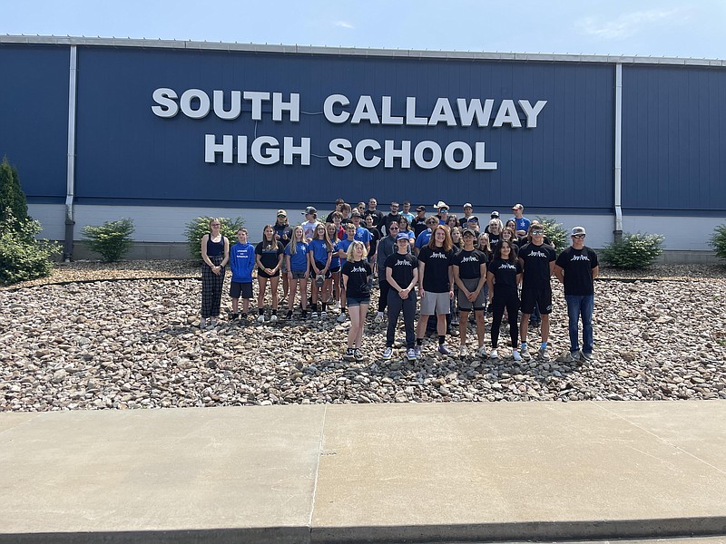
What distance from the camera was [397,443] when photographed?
508 centimetres

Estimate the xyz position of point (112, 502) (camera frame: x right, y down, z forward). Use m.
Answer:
(-1.69, 1.56, 3.90)

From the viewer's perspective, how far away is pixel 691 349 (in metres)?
8.63

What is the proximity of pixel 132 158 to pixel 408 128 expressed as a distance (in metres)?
8.23

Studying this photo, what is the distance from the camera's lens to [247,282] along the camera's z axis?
9.77m

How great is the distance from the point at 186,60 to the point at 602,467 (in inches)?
641

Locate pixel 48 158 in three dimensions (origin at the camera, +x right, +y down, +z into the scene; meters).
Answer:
(-9.12, -3.30, 16.75)

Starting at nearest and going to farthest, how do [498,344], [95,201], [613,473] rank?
[613,473] → [498,344] → [95,201]

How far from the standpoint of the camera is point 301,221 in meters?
17.2

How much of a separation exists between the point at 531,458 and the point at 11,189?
14.9 m

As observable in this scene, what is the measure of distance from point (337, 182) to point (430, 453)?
1323cm

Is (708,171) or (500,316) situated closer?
(500,316)

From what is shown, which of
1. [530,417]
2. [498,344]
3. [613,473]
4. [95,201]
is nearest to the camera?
[613,473]

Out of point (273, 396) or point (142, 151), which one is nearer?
point (273, 396)

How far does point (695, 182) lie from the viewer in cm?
1797

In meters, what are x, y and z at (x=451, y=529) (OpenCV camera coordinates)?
(0.55, 1.61, 3.60)

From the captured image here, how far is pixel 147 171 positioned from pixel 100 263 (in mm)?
3094

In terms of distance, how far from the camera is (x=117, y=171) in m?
16.9

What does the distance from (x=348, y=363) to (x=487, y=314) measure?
3.30m

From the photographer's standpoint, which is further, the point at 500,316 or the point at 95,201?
the point at 95,201

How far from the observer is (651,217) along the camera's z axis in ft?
58.6

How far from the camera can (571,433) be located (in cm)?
538

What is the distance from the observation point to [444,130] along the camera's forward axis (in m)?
17.5
